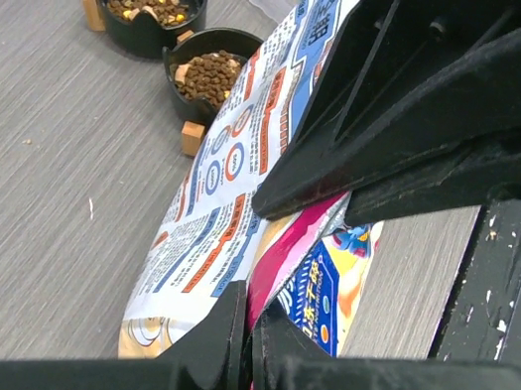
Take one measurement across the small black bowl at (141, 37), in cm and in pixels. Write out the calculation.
Physical size ≈ 11.0 cm
Opposite edges: (106, 29), (199, 29)
Size in pixels = 199 - 106 = 93 px
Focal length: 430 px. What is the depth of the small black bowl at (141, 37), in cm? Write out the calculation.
Depth = focal length * physical size / size in pixels = 430 * 11.0 / 93 = 50.9 cm
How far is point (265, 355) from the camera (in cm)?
8.5
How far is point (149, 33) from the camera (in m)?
0.493
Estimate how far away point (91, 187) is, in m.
0.454
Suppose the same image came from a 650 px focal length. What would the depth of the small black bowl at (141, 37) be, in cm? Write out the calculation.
Depth = focal length * physical size / size in pixels = 650 * 11.0 / 93 = 76.9 cm
